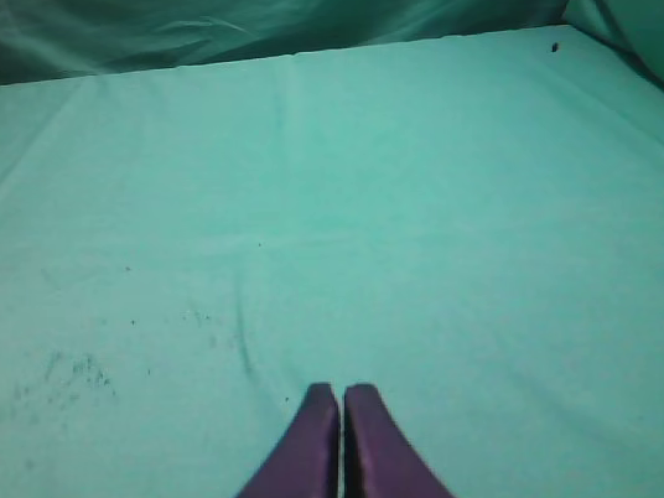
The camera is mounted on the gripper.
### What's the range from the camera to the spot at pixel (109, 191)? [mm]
470

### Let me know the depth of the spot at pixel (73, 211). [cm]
45

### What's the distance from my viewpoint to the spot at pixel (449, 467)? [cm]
25

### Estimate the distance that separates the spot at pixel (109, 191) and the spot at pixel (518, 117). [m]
0.33

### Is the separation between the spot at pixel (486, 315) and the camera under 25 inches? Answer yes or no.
yes

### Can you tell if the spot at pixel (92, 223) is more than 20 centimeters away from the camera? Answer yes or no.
yes

